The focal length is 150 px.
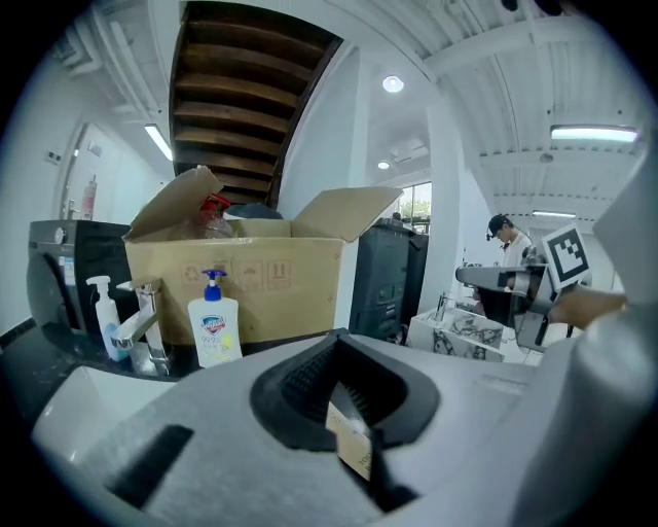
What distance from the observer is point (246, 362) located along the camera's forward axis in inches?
2.61

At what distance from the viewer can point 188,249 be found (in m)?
0.23

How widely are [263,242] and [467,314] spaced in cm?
116.2

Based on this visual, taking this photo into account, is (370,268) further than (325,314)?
Yes

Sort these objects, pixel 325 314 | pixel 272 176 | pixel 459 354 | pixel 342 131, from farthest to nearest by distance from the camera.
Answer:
1. pixel 272 176
2. pixel 342 131
3. pixel 459 354
4. pixel 325 314

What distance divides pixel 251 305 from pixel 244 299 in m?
0.02

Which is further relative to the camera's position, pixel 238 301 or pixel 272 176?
pixel 272 176

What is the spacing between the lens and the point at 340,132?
2.442 feet

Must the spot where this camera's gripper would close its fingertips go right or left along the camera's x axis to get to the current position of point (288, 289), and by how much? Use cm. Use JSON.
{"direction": "left", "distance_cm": 11.3}

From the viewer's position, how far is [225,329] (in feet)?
0.77

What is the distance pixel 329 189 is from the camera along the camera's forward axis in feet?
2.67

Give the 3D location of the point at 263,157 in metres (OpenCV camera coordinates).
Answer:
(-0.819, -1.214, 1.533)

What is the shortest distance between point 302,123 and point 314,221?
1.68m

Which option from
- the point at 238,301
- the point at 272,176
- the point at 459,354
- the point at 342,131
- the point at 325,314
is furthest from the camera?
the point at 272,176

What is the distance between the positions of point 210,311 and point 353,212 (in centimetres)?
46.4

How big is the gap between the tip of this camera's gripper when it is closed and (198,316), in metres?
0.26

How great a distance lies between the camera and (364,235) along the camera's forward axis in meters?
0.95

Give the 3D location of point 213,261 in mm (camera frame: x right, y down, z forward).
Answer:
(-235, 1, 259)

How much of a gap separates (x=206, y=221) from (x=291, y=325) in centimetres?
51.0

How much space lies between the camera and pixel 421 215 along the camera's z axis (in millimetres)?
5163

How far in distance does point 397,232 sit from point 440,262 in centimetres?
44.2

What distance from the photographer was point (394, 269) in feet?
3.41

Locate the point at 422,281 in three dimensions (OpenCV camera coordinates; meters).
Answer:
(0.821, 0.188, 1.321)

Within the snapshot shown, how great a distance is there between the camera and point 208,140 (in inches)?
41.75

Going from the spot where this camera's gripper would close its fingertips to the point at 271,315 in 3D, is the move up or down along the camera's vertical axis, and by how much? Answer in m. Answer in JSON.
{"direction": "down", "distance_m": 0.078}

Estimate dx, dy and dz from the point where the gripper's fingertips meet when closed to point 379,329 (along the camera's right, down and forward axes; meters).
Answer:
(0.320, 0.432, 0.911)

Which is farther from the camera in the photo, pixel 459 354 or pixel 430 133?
pixel 430 133
